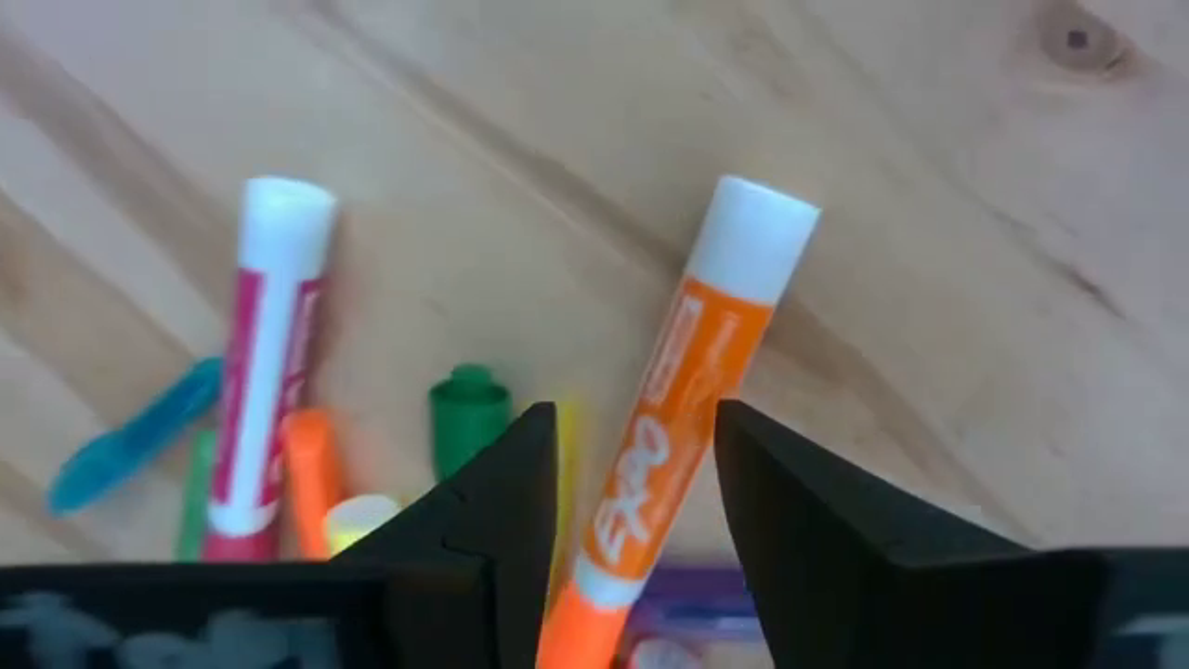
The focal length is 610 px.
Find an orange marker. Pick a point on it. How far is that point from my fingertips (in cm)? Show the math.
Where the fingertips would meet: at (650, 434), depth ≈ 10.9 cm
Orange marker: at (666, 443), depth ≈ 11.6 cm
Forward = object depth - fingertip depth = 11.6 - 10.9 = 0.7 cm
Right of the fingertips ≈ 0.4 cm
Down from the fingertips ≈ 0.3 cm
Distance = sqrt(forward^2 + right^2 + down^2) = sqrt(0.7^2 + 0.4^2 + 0.3^2) = 0.9 cm
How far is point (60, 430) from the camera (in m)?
0.189
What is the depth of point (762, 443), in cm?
9.0
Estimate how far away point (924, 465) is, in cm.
11.9
